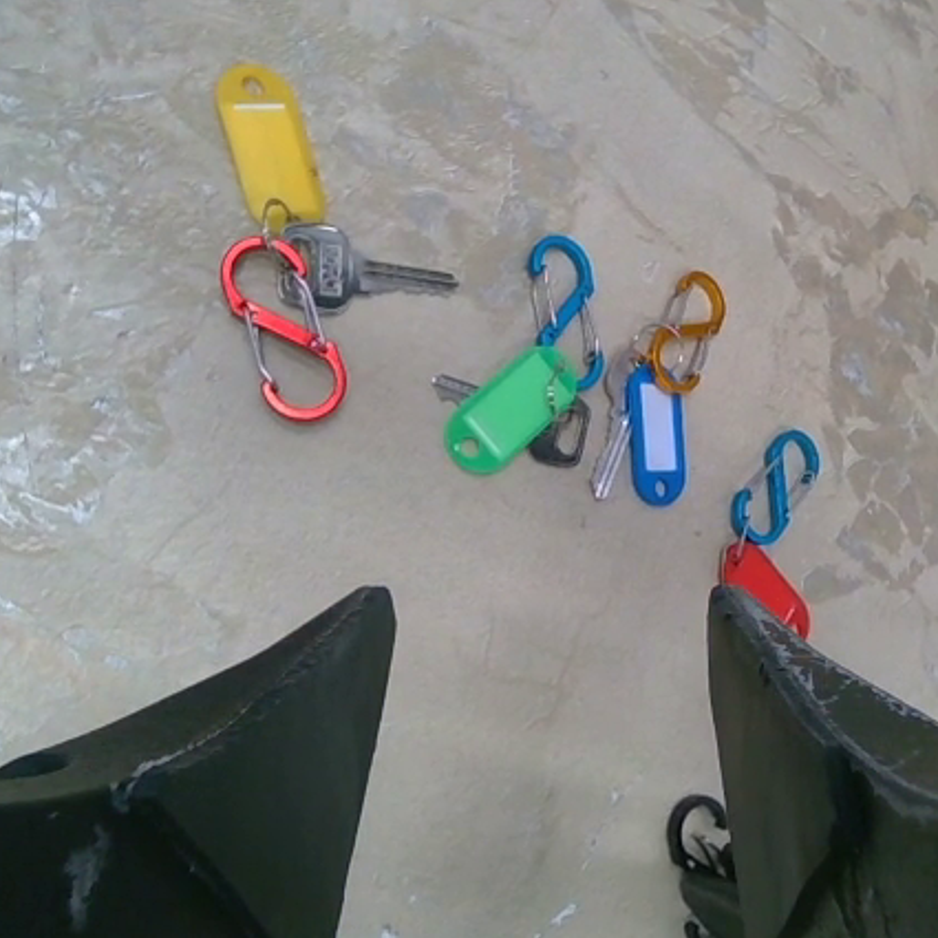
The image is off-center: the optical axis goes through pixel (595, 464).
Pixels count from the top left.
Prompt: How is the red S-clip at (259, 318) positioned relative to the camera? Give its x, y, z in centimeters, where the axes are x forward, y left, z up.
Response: [22.6, 8.9, 3.8]

